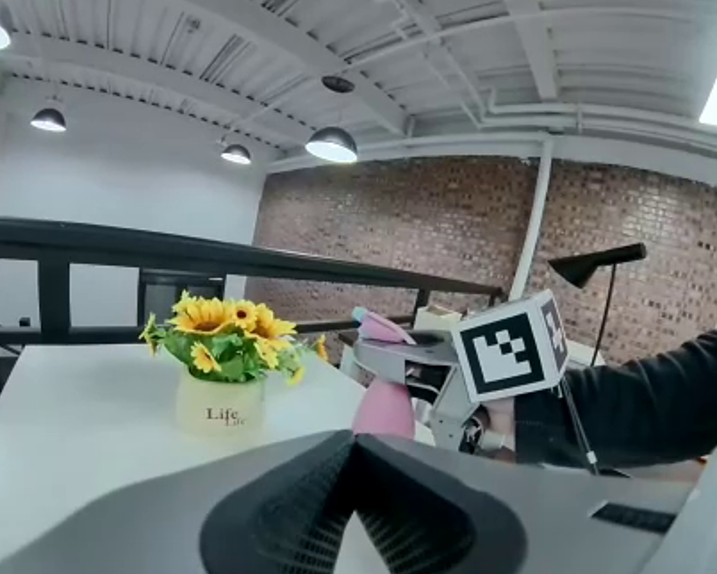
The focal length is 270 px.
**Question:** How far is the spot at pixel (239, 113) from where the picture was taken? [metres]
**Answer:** 3.287 metres.

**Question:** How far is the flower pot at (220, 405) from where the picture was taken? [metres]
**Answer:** 0.309 metres.

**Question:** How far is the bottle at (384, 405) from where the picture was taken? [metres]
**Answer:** 0.289 metres.

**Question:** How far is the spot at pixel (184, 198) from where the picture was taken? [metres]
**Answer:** 4.080 metres.

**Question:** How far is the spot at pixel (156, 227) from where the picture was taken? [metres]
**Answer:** 3.836 metres.

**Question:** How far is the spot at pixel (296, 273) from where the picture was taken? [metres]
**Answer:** 0.834 metres.

